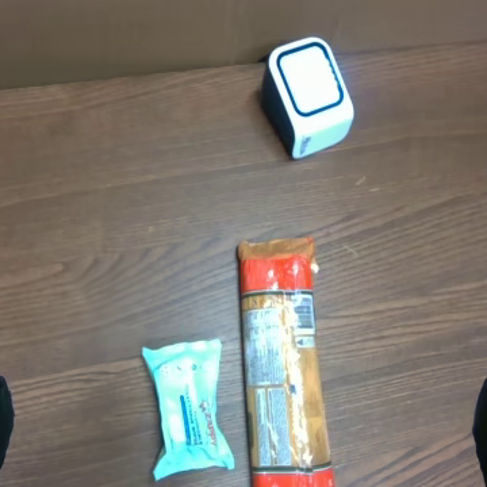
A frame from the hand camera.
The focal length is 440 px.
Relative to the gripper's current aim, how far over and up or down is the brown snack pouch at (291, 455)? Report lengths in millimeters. 54 right, 308 down
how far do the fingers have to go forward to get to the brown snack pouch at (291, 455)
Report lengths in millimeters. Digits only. 228
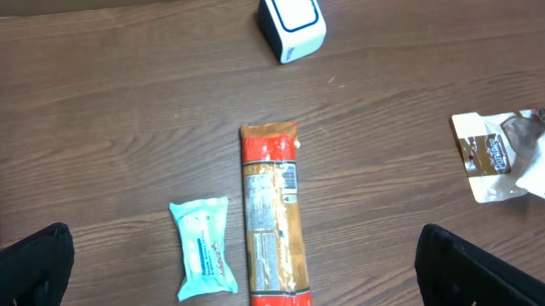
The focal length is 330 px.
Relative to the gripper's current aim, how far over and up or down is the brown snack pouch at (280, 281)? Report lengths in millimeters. 54 right, 307 down
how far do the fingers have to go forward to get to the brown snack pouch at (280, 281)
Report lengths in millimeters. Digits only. 229
